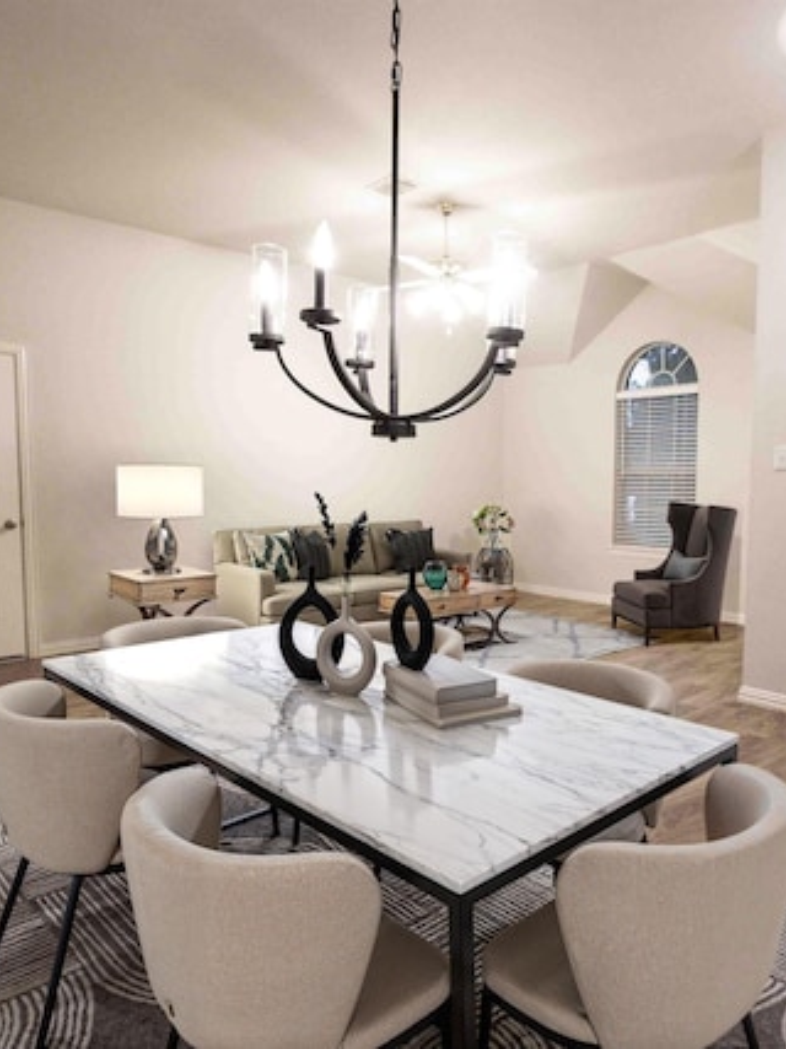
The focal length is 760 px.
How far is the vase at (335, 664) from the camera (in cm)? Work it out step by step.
Endpoints: (346, 612), (346, 696)
Real size ≈ 20.5 cm
Apparent size = 696 - 612 = 84 px
Depth = focal length * real size / apparent size = 760 * 20.5 / 84 = 185.5 cm
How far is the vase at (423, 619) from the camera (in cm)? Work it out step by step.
Endpoints: (413, 567), (413, 671)
Real size ≈ 24.6 cm
Apparent size = 671 - 567 = 104 px
Depth = focal length * real size / apparent size = 760 * 24.6 / 104 = 179.8 cm
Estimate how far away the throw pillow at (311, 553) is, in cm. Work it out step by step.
Endpoints: (305, 527), (318, 581)
Real size ≈ 40.8 cm
Apparent size = sqrt((318 - 305)^2 + (581 - 527)^2) = 56 px
Depth = focal length * real size / apparent size = 760 * 40.8 / 56 = 553.7 cm
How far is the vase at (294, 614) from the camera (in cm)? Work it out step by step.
Endpoints: (310, 568), (310, 682)
Real size ≈ 29.8 cm
Apparent size = 682 - 568 = 114 px
Depth = focal length * real size / apparent size = 760 * 29.8 / 114 = 198.7 cm
